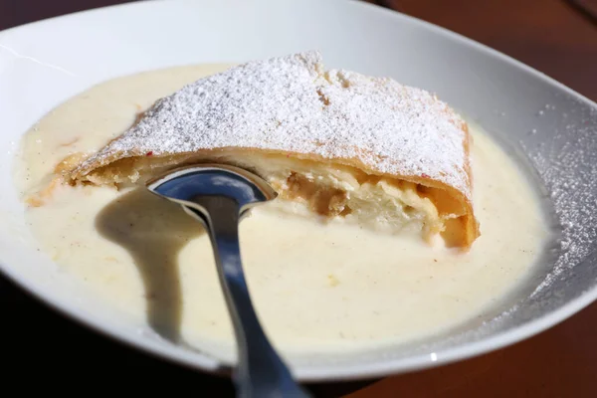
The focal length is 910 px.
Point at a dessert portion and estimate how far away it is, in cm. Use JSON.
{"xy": [307, 144], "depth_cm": 27.0}
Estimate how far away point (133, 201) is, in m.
0.273
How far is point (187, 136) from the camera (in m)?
0.273
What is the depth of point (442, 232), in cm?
28.2
